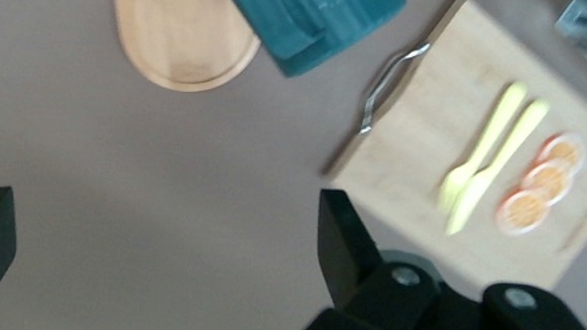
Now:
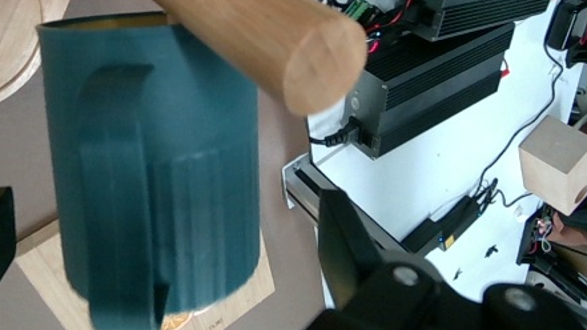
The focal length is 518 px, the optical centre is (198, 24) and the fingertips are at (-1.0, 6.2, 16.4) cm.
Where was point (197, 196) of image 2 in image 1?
out of view
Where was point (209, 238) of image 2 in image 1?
out of view
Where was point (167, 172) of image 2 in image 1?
out of view
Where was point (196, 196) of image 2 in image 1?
out of view
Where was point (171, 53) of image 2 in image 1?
out of view
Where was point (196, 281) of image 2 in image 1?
[342, 18]
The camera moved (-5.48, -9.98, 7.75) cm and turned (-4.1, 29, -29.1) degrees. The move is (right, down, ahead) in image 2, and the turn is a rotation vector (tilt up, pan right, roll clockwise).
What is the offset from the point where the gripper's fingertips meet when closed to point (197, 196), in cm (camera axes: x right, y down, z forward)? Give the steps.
Same point in image 1: out of view, so can't triangulate
Depth by eye: about 16.1 cm
Right of the camera = (x - centre x) * depth / focal length = (197 - 198) * 16.1 / 518 = 0.0 cm
Down from the camera = (y - centre y) * depth / focal length = (196 - 24) * 16.1 / 518 = 5.3 cm
From the fingertips = (right, down, depth) - fingertips = (0.0, 5.3, 16.1) - (-1.0, 6.2, 16.4) = (1.0, -0.9, -0.3) cm
Would closing now pinch that exact spot? yes
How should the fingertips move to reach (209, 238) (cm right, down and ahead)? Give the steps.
Same point in image 1: out of view, so can't triangulate
Depth by eye: about 16.6 cm
Right of the camera = (x - centre x) * depth / focal length = (209 - 198) * 16.6 / 518 = 0.4 cm
Down from the camera = (y - centre y) * depth / focal length = (238 - 24) * 16.6 / 518 = 6.9 cm
From the fingertips = (right, down, depth) - fingertips = (0.4, 6.9, 16.6) - (-1.0, 6.2, 16.4) = (1.4, 0.7, 0.2) cm
Would closing now pinch that exact spot? yes
